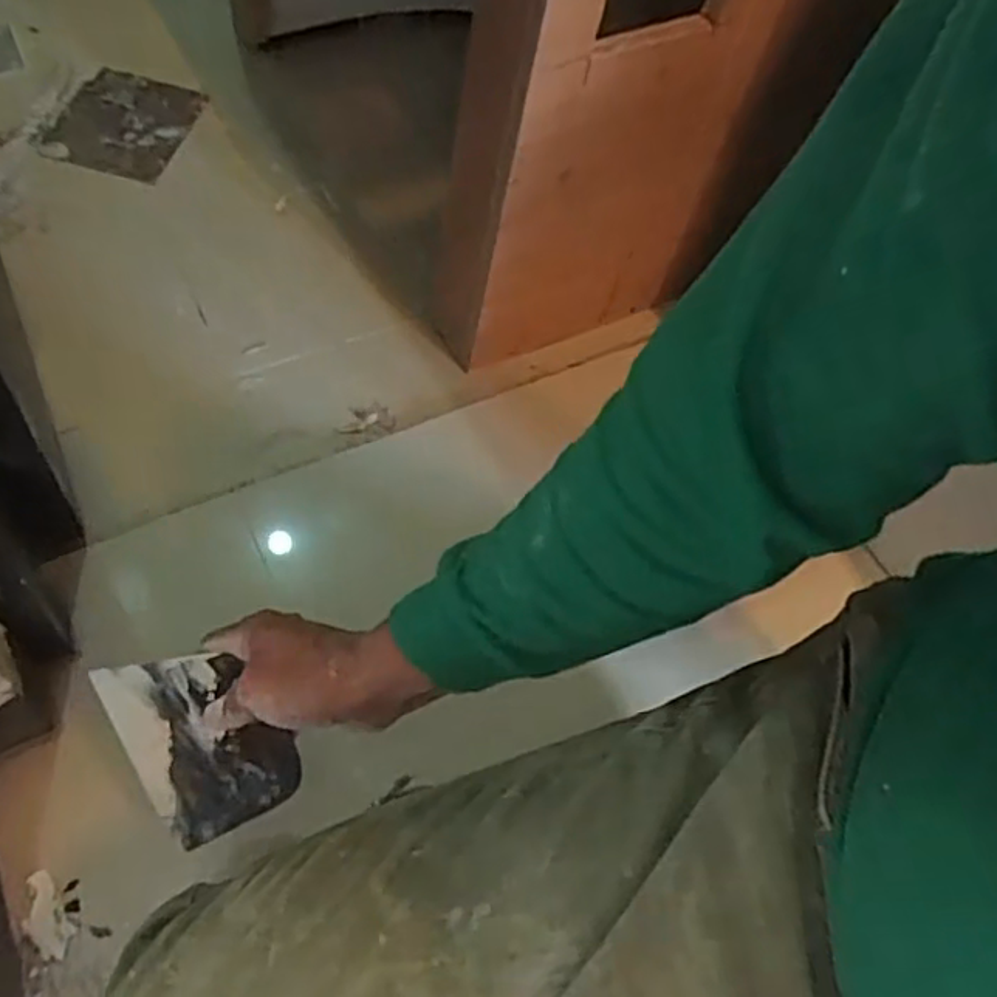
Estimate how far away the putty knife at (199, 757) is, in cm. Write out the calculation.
Edge pixels: (103, 668), (194, 850)
True span across the line of sight ≈ 13.0 cm
Span in the image = √((194 - 103)² + (850 - 668)²) = 203 px
Focal length ≈ 870 px
Distance from the camera = focal length × true span / span in the image = 870 × 13.0 / 203 = 55.7 cm
